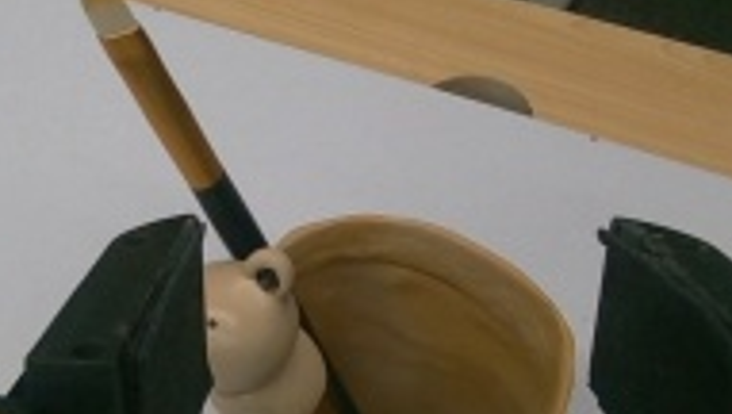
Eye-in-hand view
### In this picture, how far from the camera is the small pale figurine near column 262, row 331, in cm?
15.7cm

### Seen from the camera, which is farther off, point column 707, row 308 or point column 369, row 159?
point column 369, row 159

### Quick one: depth of point column 676, row 412, in cm?
8.7cm

### How far do you reckon point column 431, row 182 is from the small pale figurine near column 262, row 331, in cm?
16.9cm

### What's the distance from my viewpoint to point column 503, row 9, in cm?
42.4cm

### Which sits closer to the camera, point column 431, row 182 or point column 676, row 320, in this frame?
point column 676, row 320

### Point column 32, row 258 is less than 54cm from camera, true? Answer yes or no.
yes

### If you stretched a string from point column 32, row 258 straight to point column 503, row 9, how long would it be, in cm?
25.7cm

